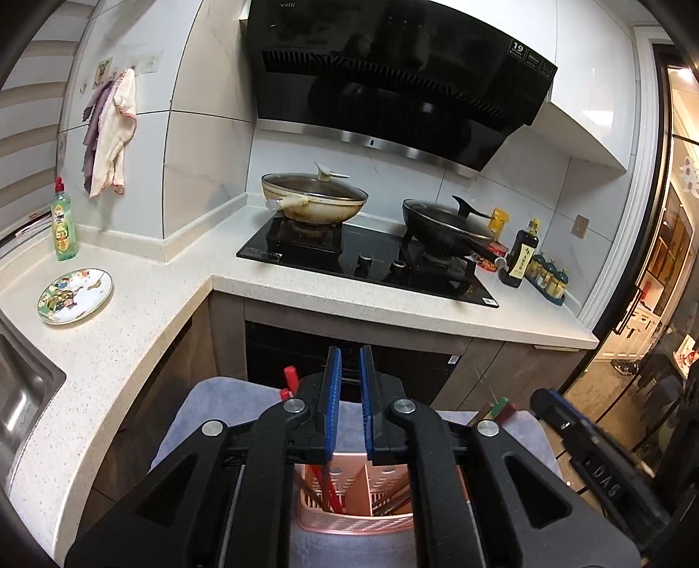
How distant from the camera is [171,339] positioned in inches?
15.67

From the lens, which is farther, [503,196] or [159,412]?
[503,196]

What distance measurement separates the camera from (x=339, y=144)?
0.946 m

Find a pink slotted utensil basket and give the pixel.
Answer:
(354, 522)

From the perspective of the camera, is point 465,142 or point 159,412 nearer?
point 159,412

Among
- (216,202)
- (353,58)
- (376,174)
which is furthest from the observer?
(376,174)

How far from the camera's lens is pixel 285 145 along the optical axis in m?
0.943

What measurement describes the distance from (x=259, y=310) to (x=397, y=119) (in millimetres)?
759

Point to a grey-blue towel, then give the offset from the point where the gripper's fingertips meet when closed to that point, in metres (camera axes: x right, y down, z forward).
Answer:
(209,406), offset (-0.222, 0.160, 0.221)

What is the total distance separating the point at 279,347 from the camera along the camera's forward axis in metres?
0.668

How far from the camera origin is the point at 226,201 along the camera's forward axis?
2.802ft

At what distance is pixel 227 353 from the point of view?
68.5 cm

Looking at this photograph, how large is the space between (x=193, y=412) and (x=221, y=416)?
4.7 centimetres

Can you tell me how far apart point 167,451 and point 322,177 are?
717mm

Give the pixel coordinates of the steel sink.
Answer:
(22, 401)

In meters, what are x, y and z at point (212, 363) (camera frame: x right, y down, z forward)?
(-0.390, 0.225, 0.665)

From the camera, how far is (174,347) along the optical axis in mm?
409

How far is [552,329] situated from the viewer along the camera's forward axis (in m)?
0.687

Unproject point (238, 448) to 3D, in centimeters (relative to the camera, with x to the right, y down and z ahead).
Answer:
(-3.2, 4.7, 6.1)

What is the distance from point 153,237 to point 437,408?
0.985 m
